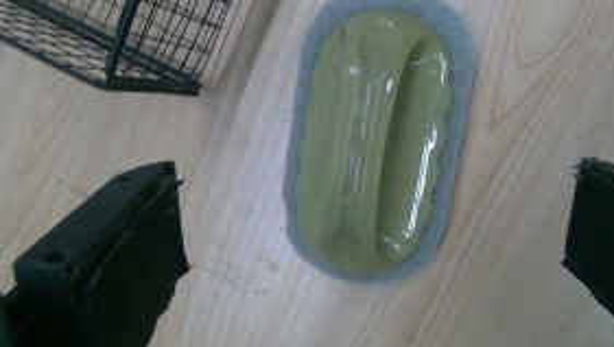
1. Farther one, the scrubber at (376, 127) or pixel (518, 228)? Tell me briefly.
Farther: pixel (518, 228)
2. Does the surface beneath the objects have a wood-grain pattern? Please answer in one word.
Yes
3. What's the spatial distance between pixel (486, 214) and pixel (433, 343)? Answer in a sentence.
I'd say 71 mm.
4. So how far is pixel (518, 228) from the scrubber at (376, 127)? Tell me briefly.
Roughly 96 mm.
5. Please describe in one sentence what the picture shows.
A green-handled scrubber with a grey pad lies on a light wood-grain surface between two black gripper fingers, with part of a dark mesh container at the upper left.
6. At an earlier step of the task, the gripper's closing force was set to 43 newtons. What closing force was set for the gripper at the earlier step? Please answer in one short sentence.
The closing force was set to 43 newtons.
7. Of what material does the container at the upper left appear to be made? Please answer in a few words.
Dark wire mesh, likely metal
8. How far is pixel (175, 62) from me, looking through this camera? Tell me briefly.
About 255 mm from the camera.
